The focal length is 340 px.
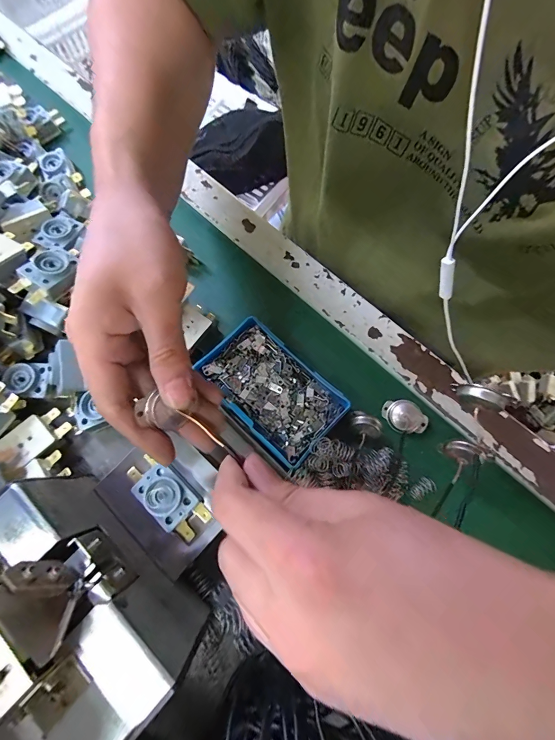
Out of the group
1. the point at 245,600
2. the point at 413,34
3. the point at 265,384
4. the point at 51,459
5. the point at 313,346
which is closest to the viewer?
the point at 245,600

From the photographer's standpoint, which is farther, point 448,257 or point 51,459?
point 51,459

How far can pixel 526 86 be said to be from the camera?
16.0 cm

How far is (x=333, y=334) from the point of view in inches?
14.43

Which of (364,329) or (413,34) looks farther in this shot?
(364,329)

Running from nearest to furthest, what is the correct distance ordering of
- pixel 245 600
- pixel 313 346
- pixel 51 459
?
pixel 245 600 < pixel 51 459 < pixel 313 346

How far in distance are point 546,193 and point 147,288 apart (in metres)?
0.213

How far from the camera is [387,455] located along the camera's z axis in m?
0.270

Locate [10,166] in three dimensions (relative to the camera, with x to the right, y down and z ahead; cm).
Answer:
(-24.3, -18.5, 30.6)

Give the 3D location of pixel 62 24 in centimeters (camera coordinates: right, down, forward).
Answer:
(-41.7, -66.8, 65.2)

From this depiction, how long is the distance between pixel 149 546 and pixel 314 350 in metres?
0.233

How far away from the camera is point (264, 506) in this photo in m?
0.130

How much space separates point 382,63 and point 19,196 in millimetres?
301

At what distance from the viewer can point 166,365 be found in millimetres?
171

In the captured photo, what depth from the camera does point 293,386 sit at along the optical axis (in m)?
0.289

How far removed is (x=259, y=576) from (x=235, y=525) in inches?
0.84

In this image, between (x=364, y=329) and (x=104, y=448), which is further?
(x=364, y=329)

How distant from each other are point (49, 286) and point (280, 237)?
20.7 cm

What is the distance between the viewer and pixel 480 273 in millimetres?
250

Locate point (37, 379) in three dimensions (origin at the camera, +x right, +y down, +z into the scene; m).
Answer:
(-0.179, 0.007, 0.252)

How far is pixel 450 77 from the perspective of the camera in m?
0.181

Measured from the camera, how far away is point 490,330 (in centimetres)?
27.5

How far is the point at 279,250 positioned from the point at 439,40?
0.188 metres
